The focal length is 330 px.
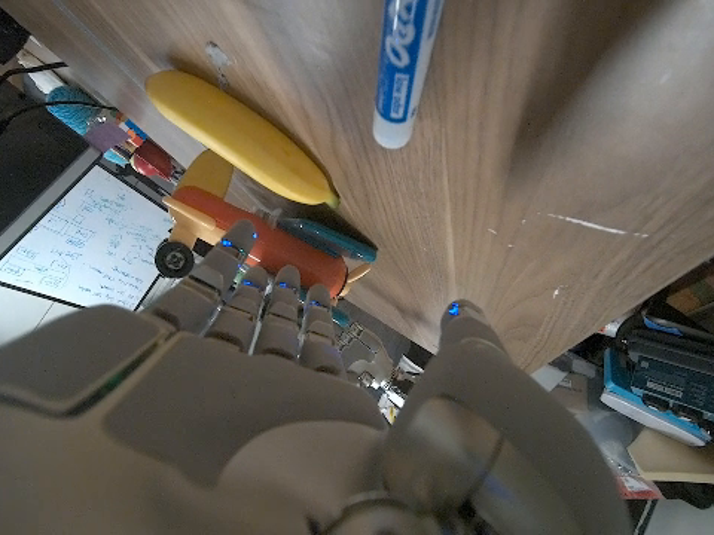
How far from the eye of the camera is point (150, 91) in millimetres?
253

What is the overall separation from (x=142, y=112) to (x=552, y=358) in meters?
0.613

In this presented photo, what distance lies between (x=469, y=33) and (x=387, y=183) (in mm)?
122

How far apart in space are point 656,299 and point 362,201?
46.53 inches

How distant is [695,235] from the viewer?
0.413 feet

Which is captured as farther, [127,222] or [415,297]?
[127,222]

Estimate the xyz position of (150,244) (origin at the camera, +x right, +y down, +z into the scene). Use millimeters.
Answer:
(-1367, -139, 2122)

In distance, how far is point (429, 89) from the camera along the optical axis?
0.446 feet

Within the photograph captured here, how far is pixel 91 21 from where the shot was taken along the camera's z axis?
27.5cm

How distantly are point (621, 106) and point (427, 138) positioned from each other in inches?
3.02

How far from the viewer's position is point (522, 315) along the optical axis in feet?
0.983

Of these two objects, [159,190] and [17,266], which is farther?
[159,190]

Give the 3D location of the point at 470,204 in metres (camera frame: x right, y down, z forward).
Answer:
(0.064, -0.033, 0.192)

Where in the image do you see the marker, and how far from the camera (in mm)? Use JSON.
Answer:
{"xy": [403, 67], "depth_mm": 110}

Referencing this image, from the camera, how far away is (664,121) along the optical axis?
0.099 meters

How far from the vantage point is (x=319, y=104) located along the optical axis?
19.1cm

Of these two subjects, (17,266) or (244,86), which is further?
(17,266)

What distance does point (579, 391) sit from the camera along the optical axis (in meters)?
1.512
